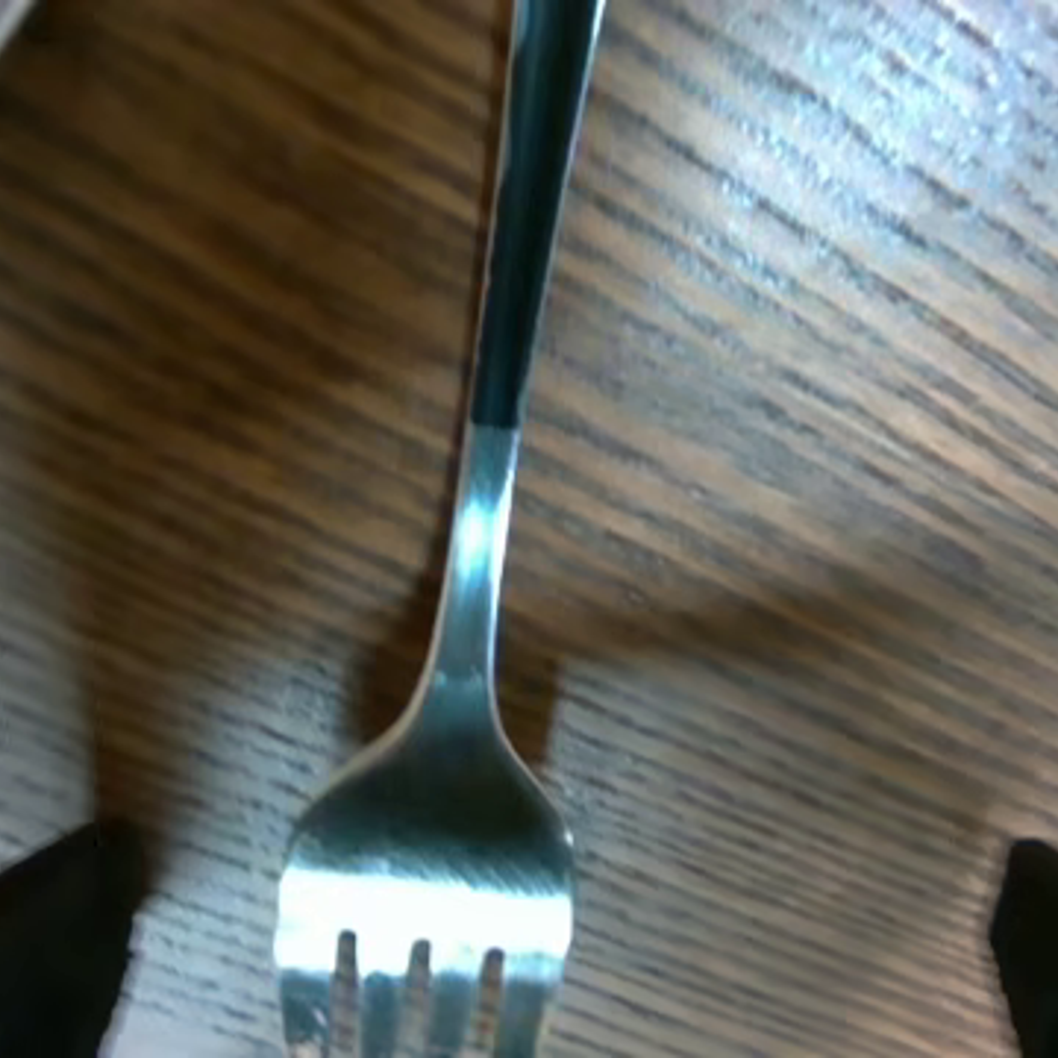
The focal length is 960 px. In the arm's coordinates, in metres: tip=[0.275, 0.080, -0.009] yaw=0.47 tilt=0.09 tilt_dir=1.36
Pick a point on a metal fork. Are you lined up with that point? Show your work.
Metal fork: pixel (430, 847)
Spot straight below the gripper: (557, 869)
Error right in the picture ≈ -0.011 m
Error up in the picture ≈ 0.013 m
Picture right, in the arm's axes = (cos(yaw), sin(yaw)) = (cos(0.47), sin(0.47)) = (0.892, 0.453)
Picture up, in the arm's axes = (-sin(yaw), cos(yaw)) = (-0.453, 0.892)
Move = error right × picture right + error up × picture up = -0.011 × (0.892, 0.453) + 0.013 × (-0.453, 0.892) = (-0.016, 0.007) m
New position = tip + move = (0.275, 0.080) + (-0.016, 0.007) = (0.259, 0.087) m
Length of the move = √((-0.016)² + 0.007²) = 0.017 m
Lined up (within 0.02 m)? 0.017 < 0.02, so yes
